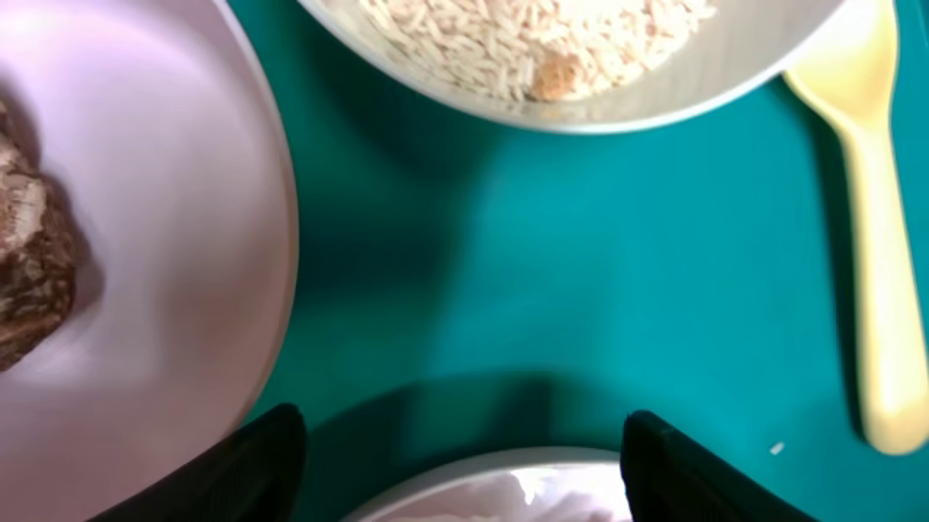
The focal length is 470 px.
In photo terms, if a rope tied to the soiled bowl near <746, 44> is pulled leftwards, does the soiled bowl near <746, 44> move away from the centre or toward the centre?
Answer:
toward the centre
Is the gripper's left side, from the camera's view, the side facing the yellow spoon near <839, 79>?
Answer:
no
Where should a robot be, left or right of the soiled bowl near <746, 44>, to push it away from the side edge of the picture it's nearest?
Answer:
right
